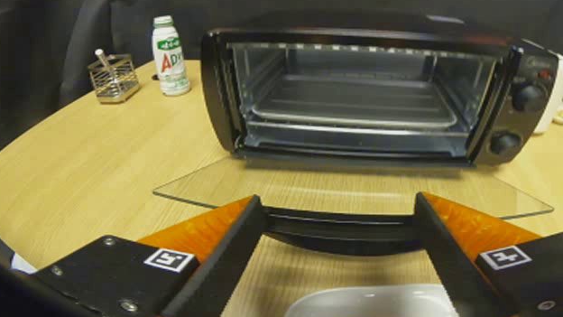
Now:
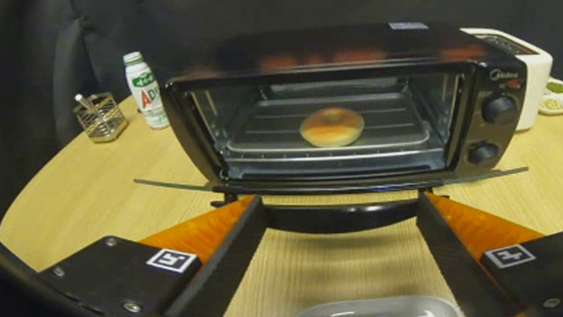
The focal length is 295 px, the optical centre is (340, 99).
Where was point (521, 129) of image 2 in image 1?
[537, 132]
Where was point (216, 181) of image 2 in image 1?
[230, 148]
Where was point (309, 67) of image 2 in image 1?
[356, 32]
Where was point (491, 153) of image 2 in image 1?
[513, 142]
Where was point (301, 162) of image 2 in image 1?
[325, 132]
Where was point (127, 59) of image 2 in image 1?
[158, 21]
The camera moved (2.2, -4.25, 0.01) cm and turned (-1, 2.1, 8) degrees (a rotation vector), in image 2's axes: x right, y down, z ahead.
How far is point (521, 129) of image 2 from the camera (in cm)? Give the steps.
Match in image 1: (537, 132)
Lens distortion: too large to triangulate
Estimated depth ≈ 42.4 cm
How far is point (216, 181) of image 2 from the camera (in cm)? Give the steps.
Match in image 1: (230, 148)
Lens distortion: too large to triangulate
Estimated depth ≈ 33.4 cm
